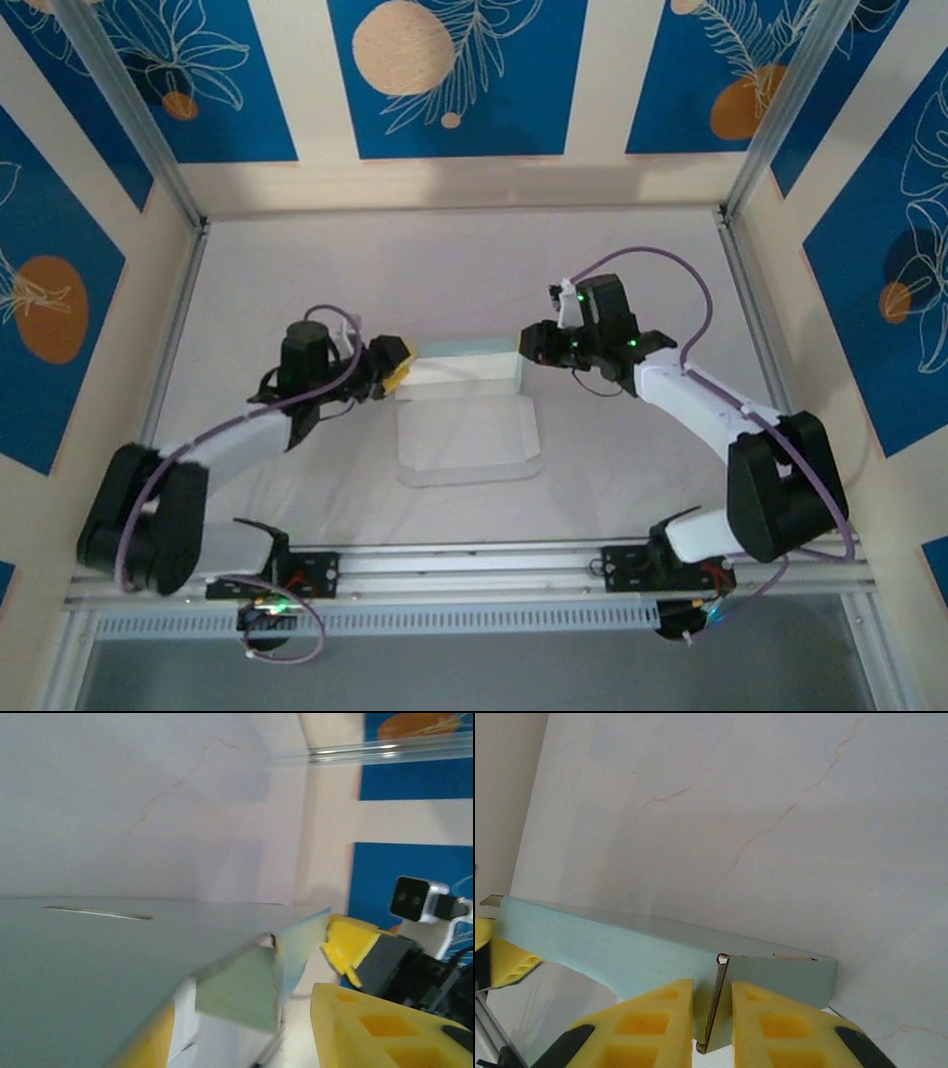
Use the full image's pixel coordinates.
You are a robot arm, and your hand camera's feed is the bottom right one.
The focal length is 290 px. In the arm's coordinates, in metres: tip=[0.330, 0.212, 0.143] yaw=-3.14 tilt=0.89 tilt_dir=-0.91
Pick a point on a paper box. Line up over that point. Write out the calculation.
Paper box: pixel (622, 949)
Spot straight below the gripper: (714, 994)
Offset right in the image ≈ -0.047 m
Offset up in the image ≈ 0.014 m
Image right, in the arm's axes = (cos(yaw), sin(yaw)) = (cos(-3.14), sin(-3.14)) = (-1.000, -0.002)
Image up, in the arm's axes = (-sin(yaw), cos(yaw)) = (0.002, -1.000)
Move = offset right × image right + offset up × image up = -0.047 × (-1.000, -0.002) + 0.014 × (0.002, -1.000) = (0.047, -0.014) m
Goal = tip + move = (0.330, 0.212) + (0.047, -0.014) = (0.377, 0.198) m
Length of the move = √(0.047² + (-0.014)²) = 0.049 m
Lined up before the move (within 0.02 m)? 0.049 ≥ 0.02, so no
